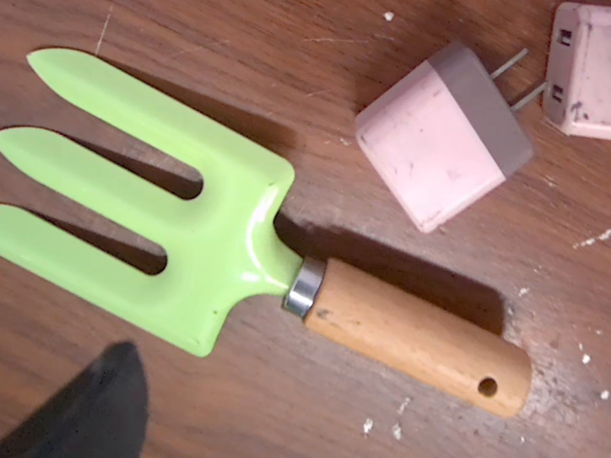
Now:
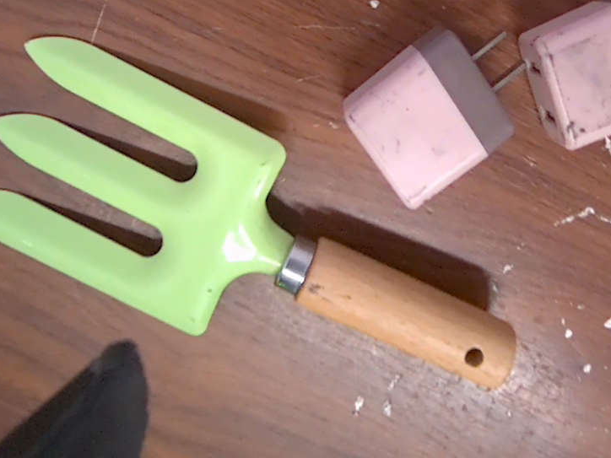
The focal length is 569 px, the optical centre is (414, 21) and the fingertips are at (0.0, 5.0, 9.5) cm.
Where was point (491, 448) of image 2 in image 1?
out of view
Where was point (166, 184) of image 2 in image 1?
[172, 201]
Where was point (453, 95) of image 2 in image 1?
[470, 117]
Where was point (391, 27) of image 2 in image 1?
[405, 40]
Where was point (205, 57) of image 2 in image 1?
[212, 71]
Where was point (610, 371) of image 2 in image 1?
out of view
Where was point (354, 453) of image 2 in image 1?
out of view
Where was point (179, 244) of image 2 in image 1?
[184, 263]
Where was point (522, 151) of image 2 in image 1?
[541, 171]
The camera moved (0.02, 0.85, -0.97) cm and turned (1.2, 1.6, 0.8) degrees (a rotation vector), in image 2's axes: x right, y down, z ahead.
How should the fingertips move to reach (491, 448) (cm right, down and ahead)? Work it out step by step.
Match in image 1: out of view, so can't triangulate
Depth ≈ 23.1 cm
Right of the camera ≈ 3.1 cm
Down from the camera ≈ 16.2 cm
Offset = (right, down, depth) − fingertips = (3.1, 16.2, 23.1) − (0.0, 5.0, 9.5) = (3.1, 11.2, 13.6) cm
If I closed now, would that point be between the fingertips? no
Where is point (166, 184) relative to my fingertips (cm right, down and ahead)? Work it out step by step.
Match in image 1: (172, 201)
Lens distortion: small
Corrected for the turn = (172, 201) rotated by (-1.2, -1.6, -0.8) degrees = (154, 220)
Shift in y = 220 − 184 = 36 px
Pixels from centre = 220 − 21 = 199 px
Depth = (focal length × move down − pixels from centre × move ahead) ÷ shift = (569 × 0.85 − 199 × (-0.97)) ÷ 36 = (483.65 − (-193.03)) ÷ 36 = 676.68 ÷ 36 = 18.8 cm
Right of the camera ≈ -8.2 cm
Down from the camera ≈ 5.0 cm
Offset = (right, down, depth) − fingertips = (-8.2, 5.0, 18.8) − (0.0, 5.0, 9.5) = (-8.2, 0.0, 9.3) cm
If I closed now, would that point be between the fingertips? no
